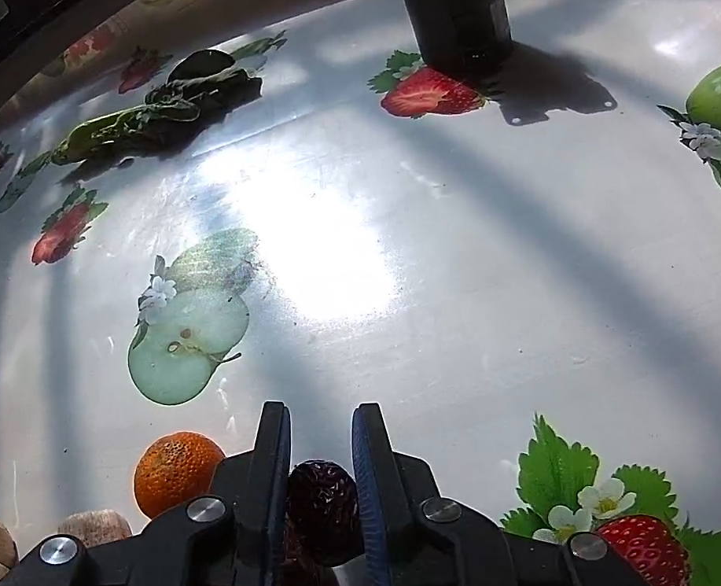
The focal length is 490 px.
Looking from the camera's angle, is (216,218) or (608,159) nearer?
(608,159)

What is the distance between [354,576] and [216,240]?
166 millimetres

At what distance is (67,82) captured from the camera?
49.7cm

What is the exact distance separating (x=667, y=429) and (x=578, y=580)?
76 mm

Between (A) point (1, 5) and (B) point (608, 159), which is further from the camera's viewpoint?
(A) point (1, 5)

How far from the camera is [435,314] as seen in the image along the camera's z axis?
16.4 centimetres

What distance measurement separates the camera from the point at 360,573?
12.0 cm

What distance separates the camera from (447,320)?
162mm

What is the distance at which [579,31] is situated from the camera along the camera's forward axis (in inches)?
9.68

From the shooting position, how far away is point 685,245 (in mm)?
146

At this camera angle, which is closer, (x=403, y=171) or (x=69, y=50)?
(x=403, y=171)

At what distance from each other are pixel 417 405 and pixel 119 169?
29.4 centimetres

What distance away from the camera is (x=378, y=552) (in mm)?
76

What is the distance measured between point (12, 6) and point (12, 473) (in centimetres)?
145.1

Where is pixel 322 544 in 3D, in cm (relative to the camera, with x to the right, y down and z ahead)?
(-0.8, 6.1, 10.5)

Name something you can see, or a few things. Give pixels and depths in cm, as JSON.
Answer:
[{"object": "dark red date-like fruit", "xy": [322, 511], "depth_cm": 10.7}]

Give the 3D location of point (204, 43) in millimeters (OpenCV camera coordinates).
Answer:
(-162, -268, 448)

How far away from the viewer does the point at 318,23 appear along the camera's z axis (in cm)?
36.7
